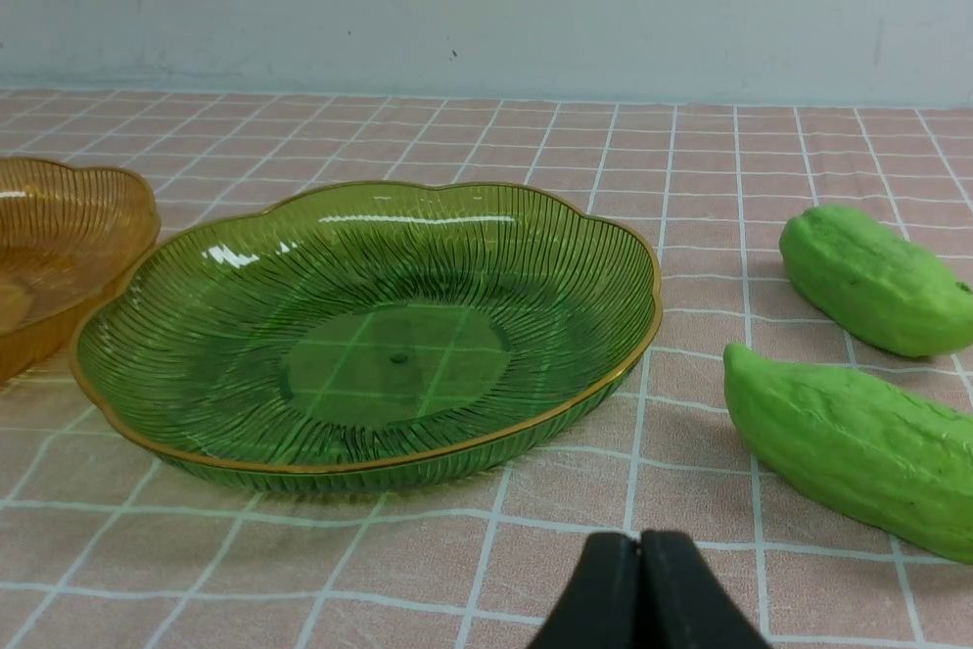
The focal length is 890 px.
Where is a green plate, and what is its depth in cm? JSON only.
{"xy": [208, 465], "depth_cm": 31.0}
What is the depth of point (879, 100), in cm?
73.3
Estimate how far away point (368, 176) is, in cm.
61.2
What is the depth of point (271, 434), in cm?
37.0
